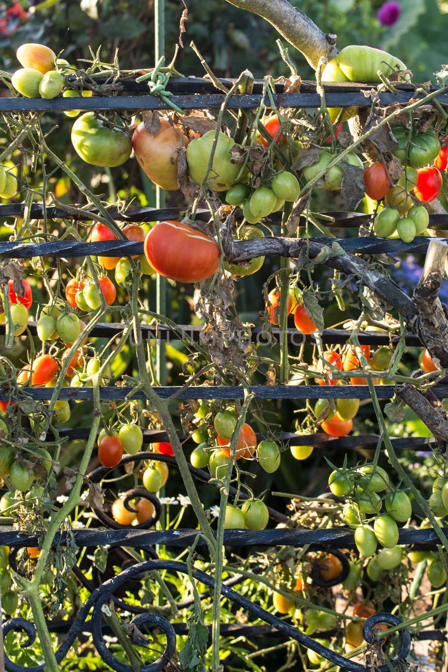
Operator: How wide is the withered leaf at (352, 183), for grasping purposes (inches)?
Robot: 1.1 inches
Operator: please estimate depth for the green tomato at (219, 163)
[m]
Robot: 1.047 meters
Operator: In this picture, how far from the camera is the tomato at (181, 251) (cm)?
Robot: 103.4 centimeters
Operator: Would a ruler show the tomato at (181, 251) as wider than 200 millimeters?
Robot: no
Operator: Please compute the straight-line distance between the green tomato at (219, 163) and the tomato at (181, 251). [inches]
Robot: 4.5 inches
